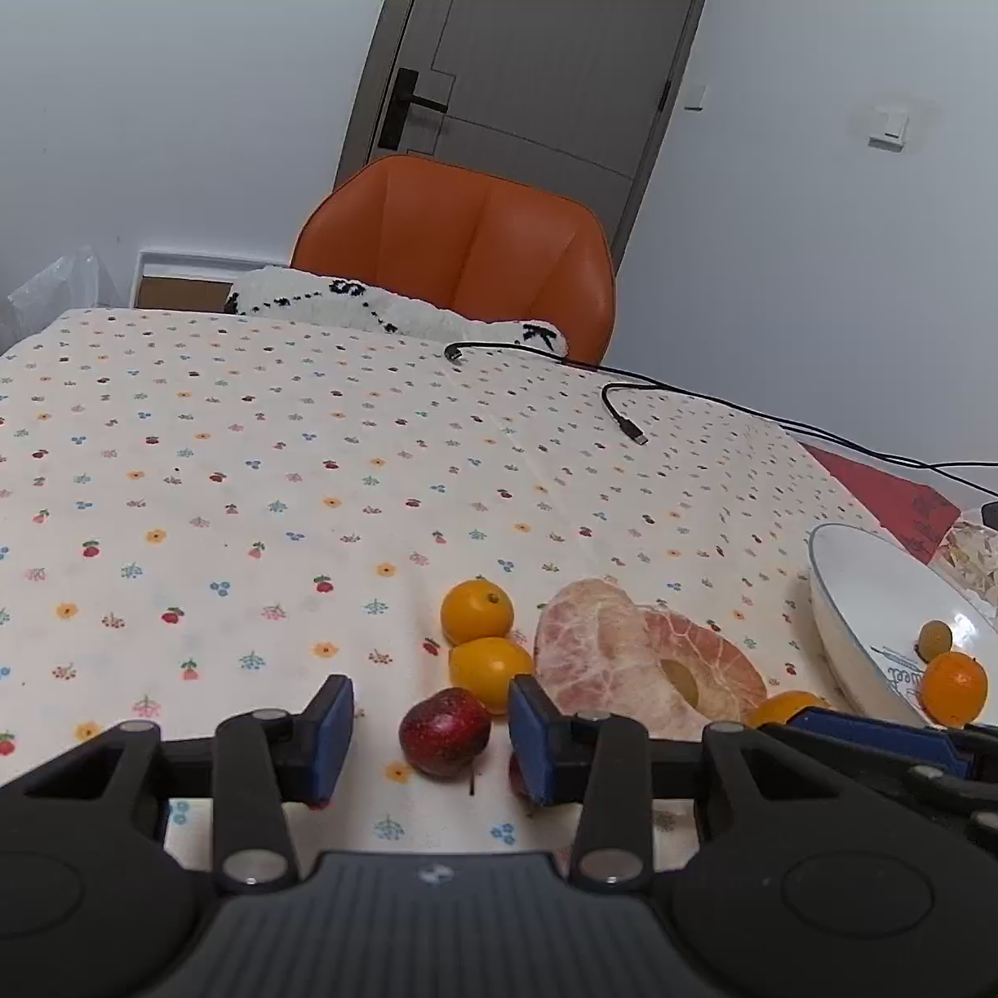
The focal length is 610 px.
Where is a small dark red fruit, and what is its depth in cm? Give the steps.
Position in the image: (441, 731)
Opposite edges: (413, 766), (475, 698)
Size in the image = √((475 - 413)² + (766 - 698)²) = 92 px
Actual size ≈ 2.6 cm
Depth = focal length × actual size / size in the image = 610 × 2.6 / 92 = 17.2 cm
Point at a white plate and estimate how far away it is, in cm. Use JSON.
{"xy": [872, 594], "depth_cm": 30.9}
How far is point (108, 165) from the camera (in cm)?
119.0
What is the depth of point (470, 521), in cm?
28.2
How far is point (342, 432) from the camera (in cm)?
32.0
